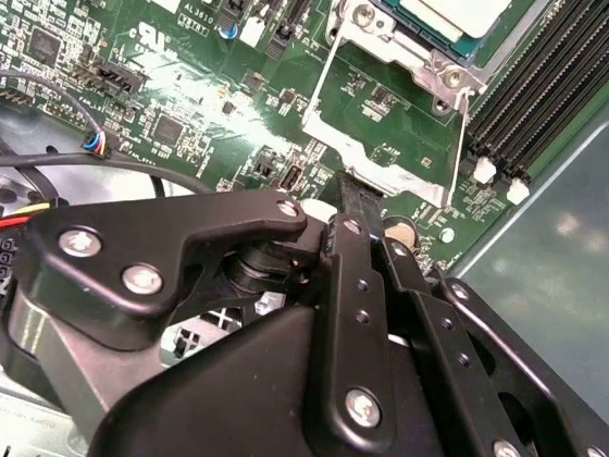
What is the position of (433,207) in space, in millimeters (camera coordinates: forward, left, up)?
(213, -65, 11)

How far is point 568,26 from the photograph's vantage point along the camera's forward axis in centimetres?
17.0

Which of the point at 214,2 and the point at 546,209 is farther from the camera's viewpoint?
the point at 546,209

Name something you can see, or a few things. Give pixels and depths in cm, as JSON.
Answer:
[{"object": "motherboard", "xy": [189, 96], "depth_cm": 19.1}]

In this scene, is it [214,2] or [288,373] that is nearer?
[288,373]

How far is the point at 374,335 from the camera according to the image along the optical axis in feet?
0.263

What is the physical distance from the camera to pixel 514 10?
167 mm

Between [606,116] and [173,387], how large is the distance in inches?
8.22

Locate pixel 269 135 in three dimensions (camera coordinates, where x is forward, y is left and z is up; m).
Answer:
(0.199, 0.016, 0.043)

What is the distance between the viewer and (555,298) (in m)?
0.170

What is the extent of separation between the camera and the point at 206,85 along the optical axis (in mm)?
188

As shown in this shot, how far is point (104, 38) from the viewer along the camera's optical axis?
179 mm

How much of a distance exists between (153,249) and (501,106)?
0.168 m

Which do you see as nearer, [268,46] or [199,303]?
[199,303]

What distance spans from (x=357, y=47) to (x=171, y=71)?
0.263ft

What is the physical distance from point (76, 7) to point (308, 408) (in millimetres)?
183

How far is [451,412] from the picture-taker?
0.240 ft

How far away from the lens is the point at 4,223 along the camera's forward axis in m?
0.167
